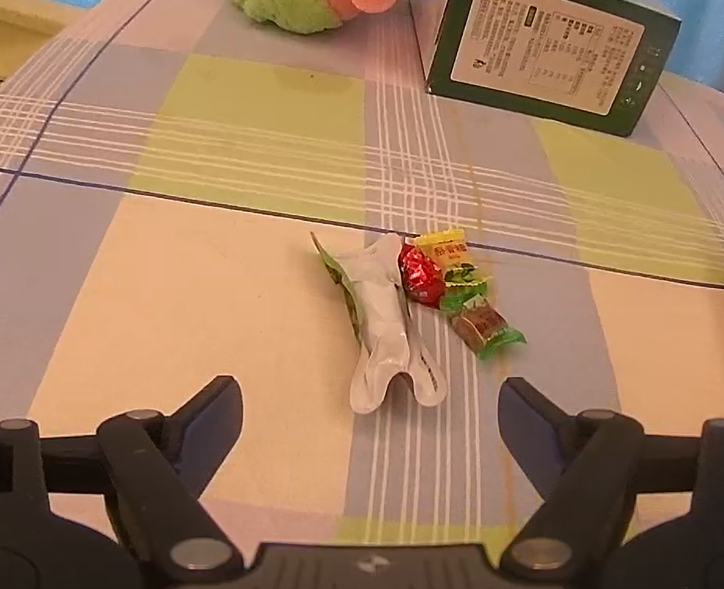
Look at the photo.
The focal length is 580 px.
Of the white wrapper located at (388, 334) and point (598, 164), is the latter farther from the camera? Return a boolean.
True
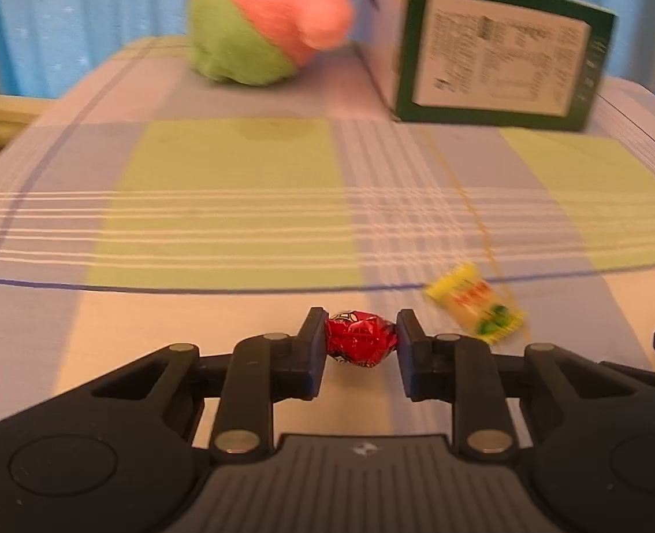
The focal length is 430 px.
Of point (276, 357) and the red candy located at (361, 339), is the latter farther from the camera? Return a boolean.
True
